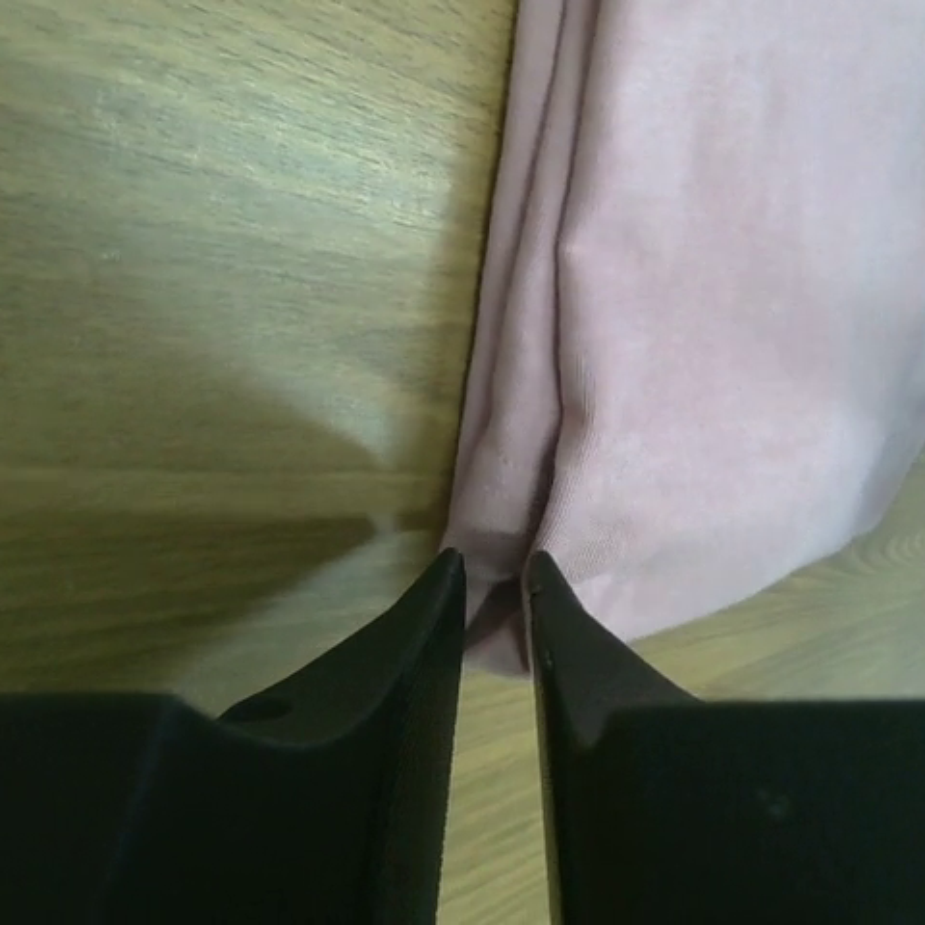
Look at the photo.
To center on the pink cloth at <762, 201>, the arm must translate right.
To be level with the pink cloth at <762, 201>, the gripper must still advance 7.9 cm.
